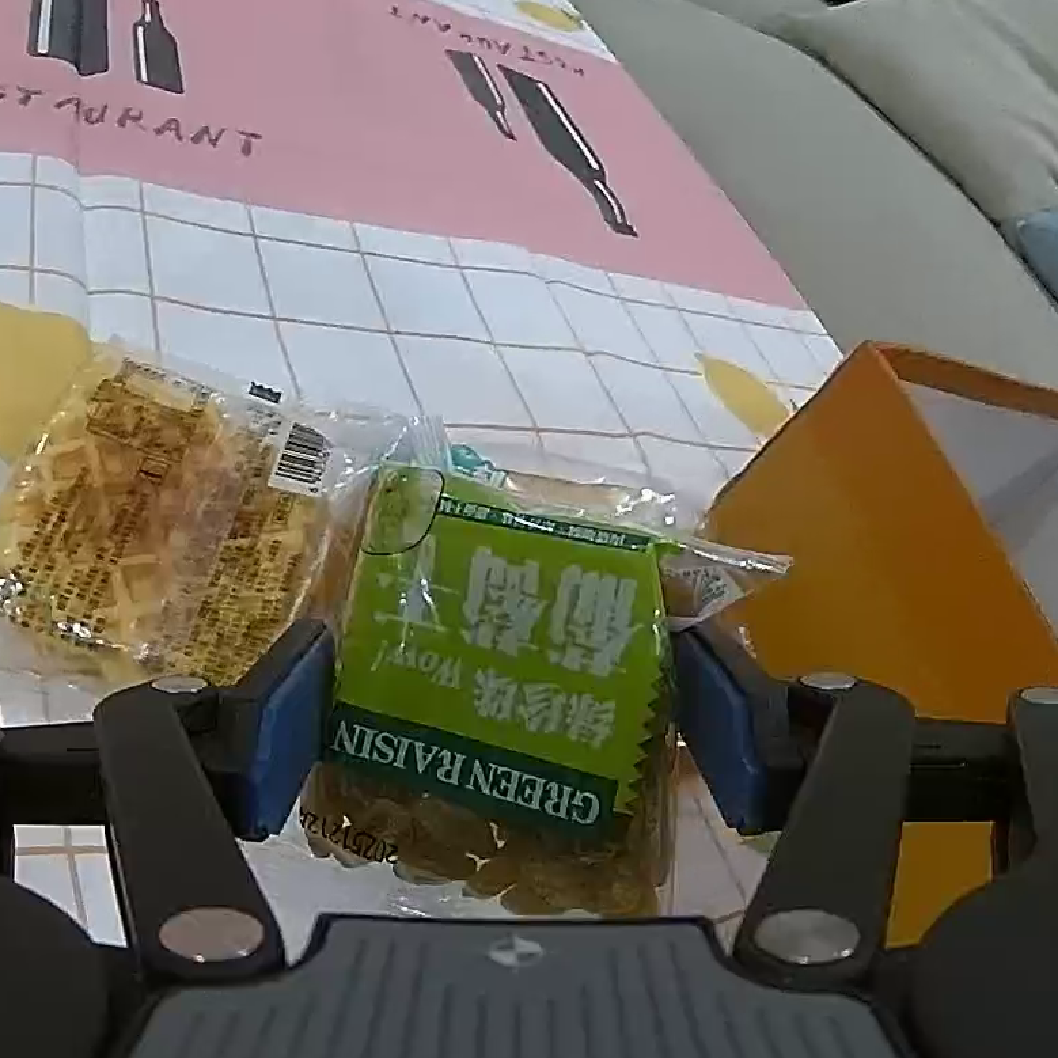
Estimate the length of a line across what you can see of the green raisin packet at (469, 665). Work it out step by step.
Real span ≈ 4.4 cm
Opposite edges: (342, 627), (670, 725)
Span in pixels = √((670 - 342)² + (725 - 627)²) = 342 px
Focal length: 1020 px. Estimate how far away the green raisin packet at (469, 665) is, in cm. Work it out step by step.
Distance = focal length · real span / span in pixels = 1020 · 4.4 / 342 = 13.1 cm
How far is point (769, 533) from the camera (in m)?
0.33
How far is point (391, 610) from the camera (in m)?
0.13
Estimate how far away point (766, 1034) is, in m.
0.05
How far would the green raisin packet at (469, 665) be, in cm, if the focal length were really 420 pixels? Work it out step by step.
Distance = focal length · real span / span in pixels = 420 · 4.4 / 342 = 5.4 cm
